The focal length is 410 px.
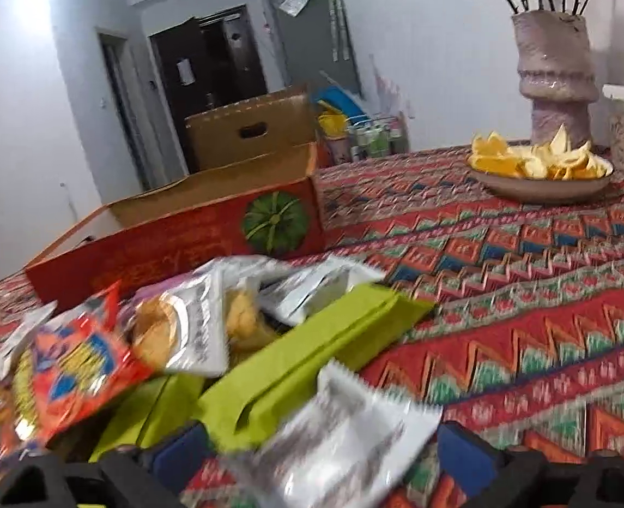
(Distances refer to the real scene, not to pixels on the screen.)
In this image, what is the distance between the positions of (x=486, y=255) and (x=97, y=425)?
28.7 centimetres

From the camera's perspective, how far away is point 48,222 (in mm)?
2640

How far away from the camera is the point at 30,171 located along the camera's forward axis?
247.2 centimetres

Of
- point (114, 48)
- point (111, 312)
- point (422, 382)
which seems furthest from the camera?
point (114, 48)

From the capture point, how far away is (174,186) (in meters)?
0.569

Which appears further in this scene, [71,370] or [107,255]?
[107,255]

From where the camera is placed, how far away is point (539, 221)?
0.332m

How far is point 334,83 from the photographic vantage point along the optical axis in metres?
2.898

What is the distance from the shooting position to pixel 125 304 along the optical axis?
14.73 inches

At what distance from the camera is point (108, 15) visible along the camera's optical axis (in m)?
3.134

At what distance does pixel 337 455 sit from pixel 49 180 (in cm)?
314.5

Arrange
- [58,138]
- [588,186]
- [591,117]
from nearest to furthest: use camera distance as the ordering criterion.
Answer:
[588,186] < [591,117] < [58,138]

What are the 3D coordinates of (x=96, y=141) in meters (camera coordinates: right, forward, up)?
(-1.627, 2.720, 0.931)

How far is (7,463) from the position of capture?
0.137 m

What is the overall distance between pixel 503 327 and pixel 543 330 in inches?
0.93

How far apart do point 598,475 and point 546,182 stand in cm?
34.4

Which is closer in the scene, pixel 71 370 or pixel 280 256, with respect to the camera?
pixel 71 370

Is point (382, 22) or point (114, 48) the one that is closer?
point (382, 22)

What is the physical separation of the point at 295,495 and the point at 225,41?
4973 mm

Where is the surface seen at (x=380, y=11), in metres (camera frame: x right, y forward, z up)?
(0.330, 1.819, 1.280)

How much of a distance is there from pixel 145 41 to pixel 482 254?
16.597ft

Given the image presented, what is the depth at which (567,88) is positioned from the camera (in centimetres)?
48.4

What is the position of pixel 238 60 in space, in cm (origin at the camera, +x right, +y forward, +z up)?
(-85.0, 434.0, 230.0)
